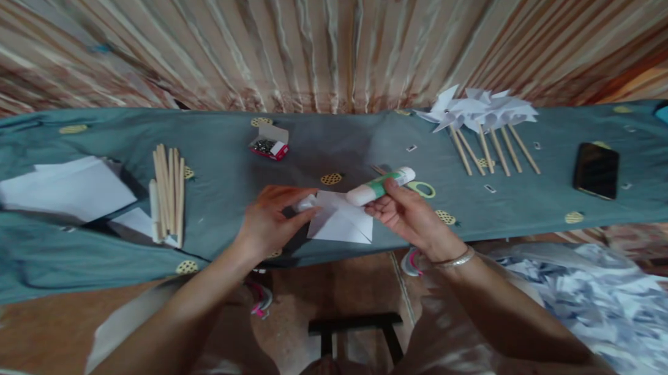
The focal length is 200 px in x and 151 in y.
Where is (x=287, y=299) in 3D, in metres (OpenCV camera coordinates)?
(-0.151, 0.489, 0.639)

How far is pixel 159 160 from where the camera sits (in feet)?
1.128

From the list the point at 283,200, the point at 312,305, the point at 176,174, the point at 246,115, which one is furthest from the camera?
the point at 312,305

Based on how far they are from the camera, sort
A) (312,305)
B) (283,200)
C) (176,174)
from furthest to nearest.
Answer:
(312,305) → (176,174) → (283,200)

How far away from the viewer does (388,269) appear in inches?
26.69

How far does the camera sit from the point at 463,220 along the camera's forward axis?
32.1 cm

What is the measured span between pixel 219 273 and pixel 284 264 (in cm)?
14.9

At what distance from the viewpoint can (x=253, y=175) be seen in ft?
1.125

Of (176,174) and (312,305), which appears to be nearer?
(176,174)

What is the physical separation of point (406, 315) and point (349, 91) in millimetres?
981

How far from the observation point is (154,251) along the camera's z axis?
0.280 meters

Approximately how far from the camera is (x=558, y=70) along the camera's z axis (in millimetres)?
719

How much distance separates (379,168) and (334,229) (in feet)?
0.550

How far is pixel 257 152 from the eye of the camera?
352mm

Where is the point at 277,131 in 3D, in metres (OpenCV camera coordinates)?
(-0.093, -0.123, 0.337)

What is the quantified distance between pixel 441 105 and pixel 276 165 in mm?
366

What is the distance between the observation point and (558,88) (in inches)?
30.48

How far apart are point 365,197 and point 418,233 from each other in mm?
90

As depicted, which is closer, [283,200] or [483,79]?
[283,200]

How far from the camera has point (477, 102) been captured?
1.235 ft

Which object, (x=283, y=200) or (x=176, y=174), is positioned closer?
(x=283, y=200)

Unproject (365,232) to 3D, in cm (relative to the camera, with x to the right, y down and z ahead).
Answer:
(5.1, 9.5, 30.4)

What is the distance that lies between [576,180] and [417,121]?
1.156 feet
